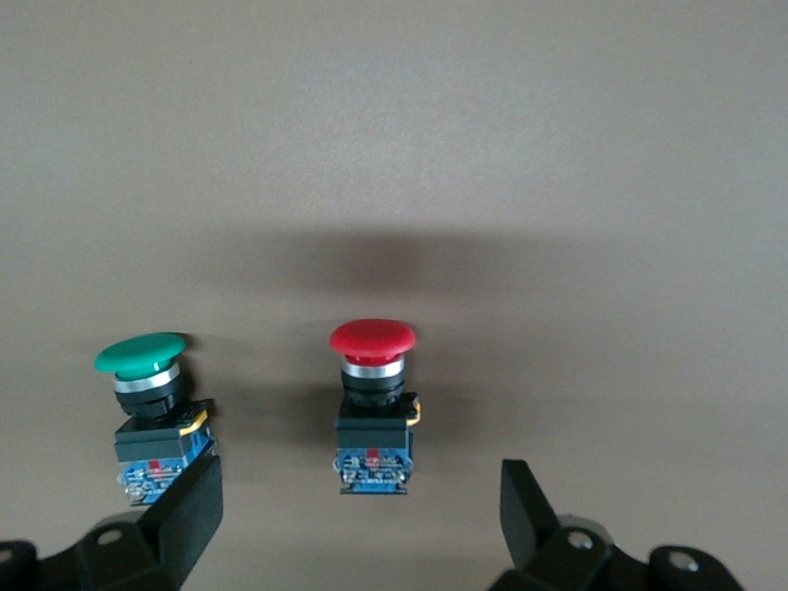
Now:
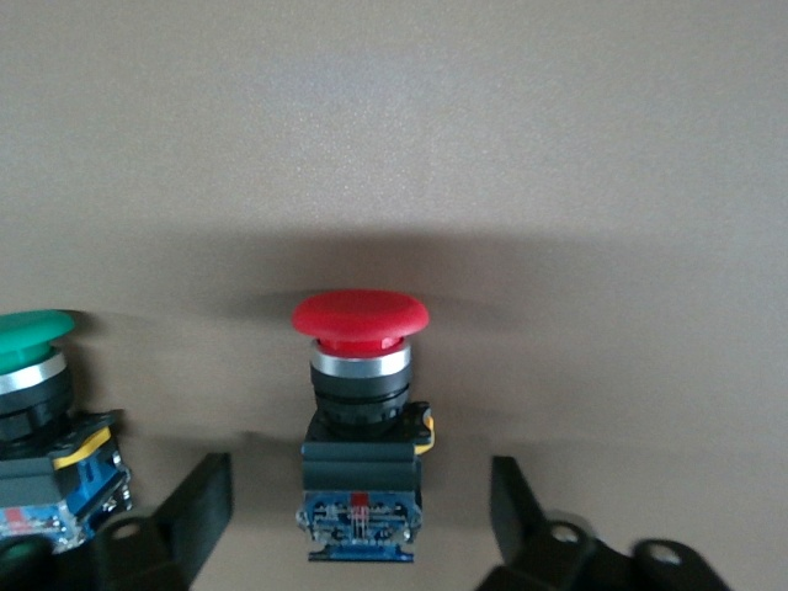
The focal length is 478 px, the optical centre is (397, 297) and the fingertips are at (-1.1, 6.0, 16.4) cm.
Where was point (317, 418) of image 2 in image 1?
[344, 402]
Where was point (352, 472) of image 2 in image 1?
[368, 436]
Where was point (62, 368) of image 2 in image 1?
[178, 372]
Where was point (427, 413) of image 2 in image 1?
[416, 399]
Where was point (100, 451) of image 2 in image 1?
[202, 425]
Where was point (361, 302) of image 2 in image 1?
[372, 330]
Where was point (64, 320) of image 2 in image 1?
[179, 342]
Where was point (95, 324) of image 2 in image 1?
[196, 342]
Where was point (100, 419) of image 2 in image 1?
[200, 404]
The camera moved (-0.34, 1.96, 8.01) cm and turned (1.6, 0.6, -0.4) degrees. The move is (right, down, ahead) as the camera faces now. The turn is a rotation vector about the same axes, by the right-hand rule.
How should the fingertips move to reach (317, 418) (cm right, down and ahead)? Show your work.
Same point in image 1: (344, 402)
Lens distortion: small
With the camera's turn undone = (344, 402) rotated by (-1.6, -0.6, 0.4) degrees = (338, 416)
Disparity in x = 338 - 317 = 21 px
Pixels from centre = 338 - 397 = -59 px
Depth = (focal length * move right - pixels from centre * move ahead) / disparity = (478 * (-0.34) - (-59) * 8.01) / 21 = (-162.52 - (-472.59)) / 21 = 310.07 / 21 = 14.8 cm
Right of the camera = (x - centre x) * depth / focal length = (317 - 397) * 14.8 / 478 = -2.5 cm
Down from the camera = (y - centre y) * depth / focal length = (418 - 297) * 14.8 / 478 = 3.7 cm
From the fingertips = (right, down, depth) - fingertips = (-2.5, 3.7, 14.8) - (-1.1, 6.0, 16.4) = (-1.4, -2.3, -1.6) cm
Between the fingers? no
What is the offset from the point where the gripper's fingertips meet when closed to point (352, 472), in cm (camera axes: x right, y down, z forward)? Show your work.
Same point in image 1: (368, 436)
Lens distortion: small
With the camera's turn undone = (368, 436) rotated by (-1.6, -0.6, 0.4) degrees = (362, 450)
Disparity in y = 450 - 472 = -22 px
Pixels from centre = 450 - 297 = 153 px
Depth = (focal length * move down - pixels from centre * move ahead) / disparity = (478 * 1.96 - 153 * 8.01) / (-22) = (936.88 - 1225.53) / (-22) = -288.65 / (-22) = 13.1 cm
Right of the camera = (x - centre x) * depth / focal length = (352 - 397) * 13.1 / 478 = -1.2 cm
Down from the camera = (y - centre y) * depth / focal length = (472 - 297) * 13.1 / 478 = 4.8 cm
From the fingertips = (right, down, depth) - fingertips = (-1.2, 4.8, 13.1) - (-1.1, 6.0, 16.4) = (-0.1, -1.2, -3.3) cm
Between the fingers? maybe
